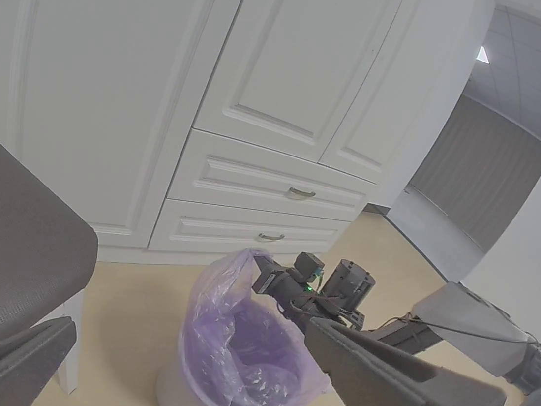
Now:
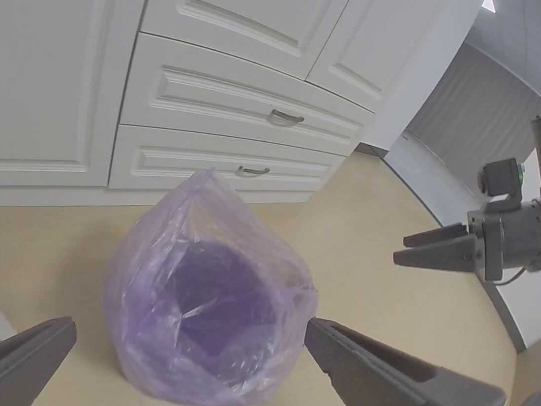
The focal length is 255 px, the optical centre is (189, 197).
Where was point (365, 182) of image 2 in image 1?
[369, 241]
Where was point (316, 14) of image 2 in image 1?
[329, 110]
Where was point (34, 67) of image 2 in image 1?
[104, 149]
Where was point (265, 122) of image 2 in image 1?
[283, 197]
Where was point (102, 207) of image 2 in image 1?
[138, 265]
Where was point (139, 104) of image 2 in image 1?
[185, 183]
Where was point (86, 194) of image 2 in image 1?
[127, 253]
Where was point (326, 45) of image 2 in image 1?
[336, 133]
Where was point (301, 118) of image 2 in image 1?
[313, 193]
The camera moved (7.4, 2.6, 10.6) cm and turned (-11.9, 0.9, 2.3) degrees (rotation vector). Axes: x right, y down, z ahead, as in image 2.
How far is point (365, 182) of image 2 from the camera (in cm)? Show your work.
In image 1: (369, 241)
Lens distortion: too large to triangulate
Estimated depth ≈ 145.7 cm
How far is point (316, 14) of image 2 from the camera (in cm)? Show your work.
In image 1: (329, 110)
Lens distortion: too large to triangulate
Estimated depth ≈ 41.9 cm
